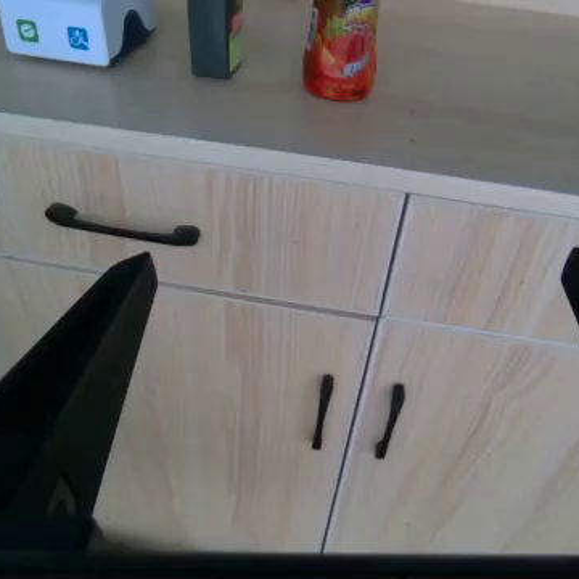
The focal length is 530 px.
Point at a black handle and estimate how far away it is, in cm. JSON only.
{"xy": [60, 214], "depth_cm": 43.4}
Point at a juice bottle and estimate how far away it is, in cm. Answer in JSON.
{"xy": [343, 26], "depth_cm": 39.6}
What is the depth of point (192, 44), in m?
0.445
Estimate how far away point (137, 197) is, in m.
0.415
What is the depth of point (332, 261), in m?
0.433
